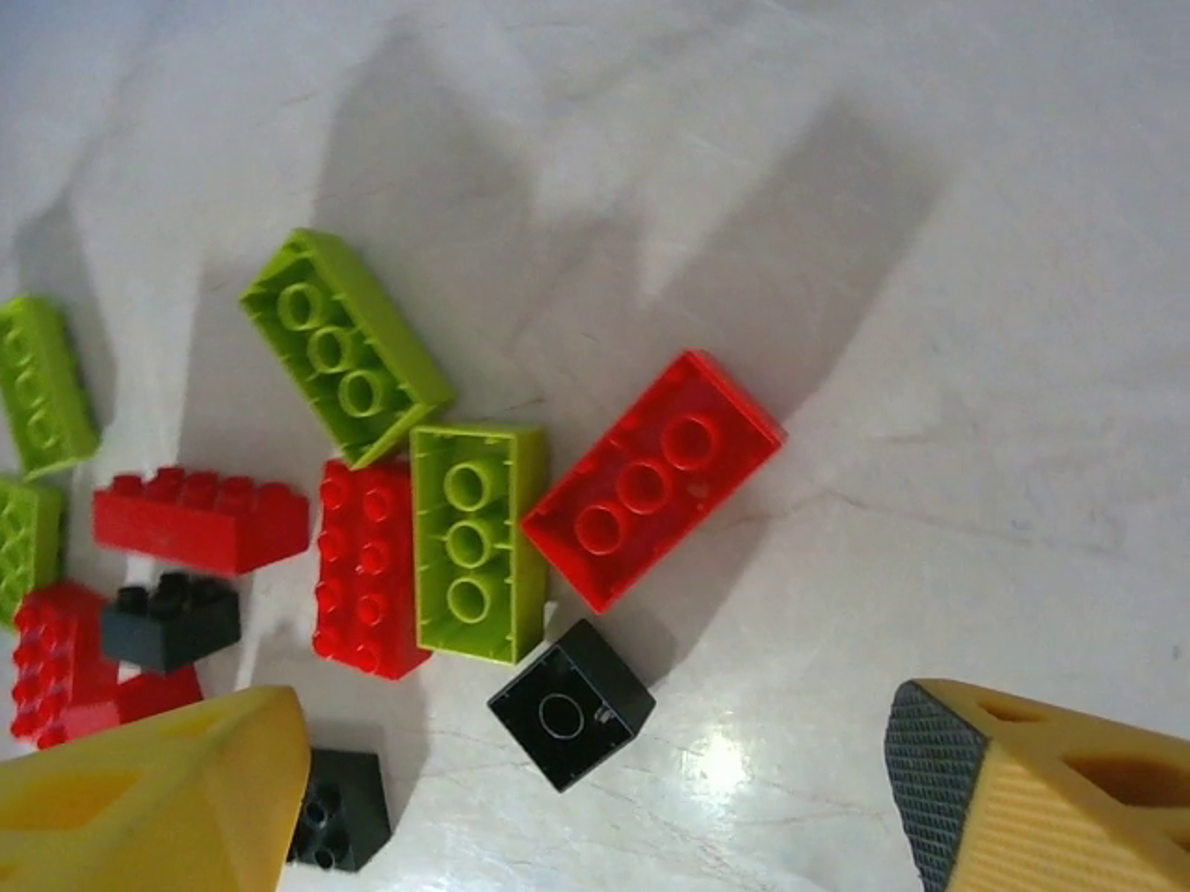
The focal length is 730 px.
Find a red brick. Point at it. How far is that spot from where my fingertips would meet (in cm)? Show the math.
Where the fingertips would meet: at (597, 723), depth ≈ 9.3 cm
Red brick: at (649, 478), depth ≈ 18.2 cm
Forward = object depth - fingertip depth = 18.2 - 9.3 = 8.9 cm
Right of the fingertips ≈ 1.4 cm
Down from the fingertips ≈ -2.8 cm
Distance = √(forward² + right² + down²) = √(8.9² + 1.4² + (-2.8)²) = 9.4 cm
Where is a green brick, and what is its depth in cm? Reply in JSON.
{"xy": [478, 539], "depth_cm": 20.6}
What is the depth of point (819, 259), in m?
0.178
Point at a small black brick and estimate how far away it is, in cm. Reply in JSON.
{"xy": [571, 703], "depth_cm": 19.4}
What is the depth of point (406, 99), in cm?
21.3
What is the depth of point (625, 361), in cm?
19.9
